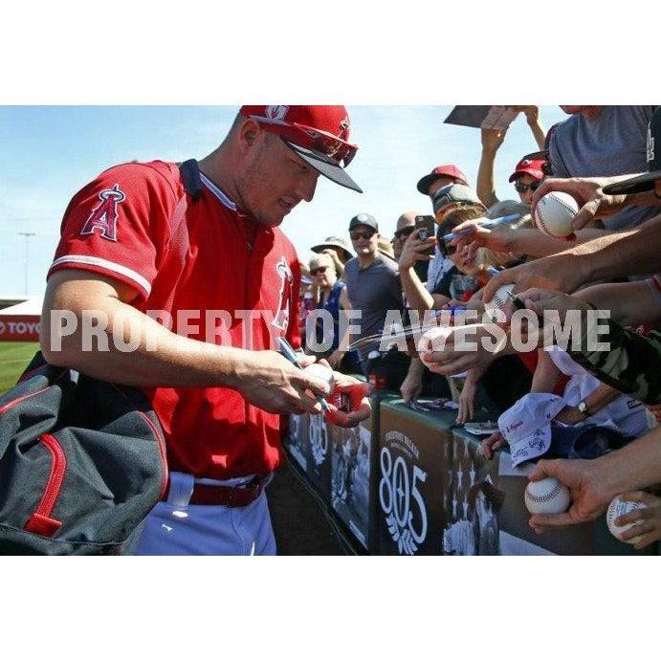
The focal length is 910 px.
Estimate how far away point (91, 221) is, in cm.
123.0
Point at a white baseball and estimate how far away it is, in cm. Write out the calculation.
Location: (556, 213)
Opposite edges: (551, 235), (561, 191)
Size in the image = √((561 - 551)² + (235 - 191)²) = 45 px
Real size ≈ 8.1 cm
Depth = focal length × real size / size in the image = 910 × 8.1 / 45 = 163.8 cm
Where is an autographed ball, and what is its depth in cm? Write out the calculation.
Location: (621, 512)
Opposite edges: (618, 495), (624, 541)
Size in the image = √((624 - 618)² + (541 - 495)²) = 46 px
Real size ≈ 6.8 cm
Depth = focal length × real size / size in the image = 910 × 6.8 / 46 = 134.5 cm
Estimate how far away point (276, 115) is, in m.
1.429
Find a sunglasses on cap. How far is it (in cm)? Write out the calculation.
Location: (311, 139)
Opposite edges: (249, 116), (355, 155)
Size in the image = √((355 - 249)² + (155 - 116)²) = 113 px
Real size ≈ 17.9 cm
Depth = focal length × real size / size in the image = 910 × 17.9 / 113 = 144.2 cm
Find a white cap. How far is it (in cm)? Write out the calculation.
Location: (530, 425)
Opposite edges: (512, 465), (547, 392)
Size in the image = √((547 - 512)² + (465 - 392)²) = 81 px
Real size ≈ 14.2 cm
Depth = focal length × real size / size in the image = 910 × 14.2 / 81 = 159.5 cm
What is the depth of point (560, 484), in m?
1.373
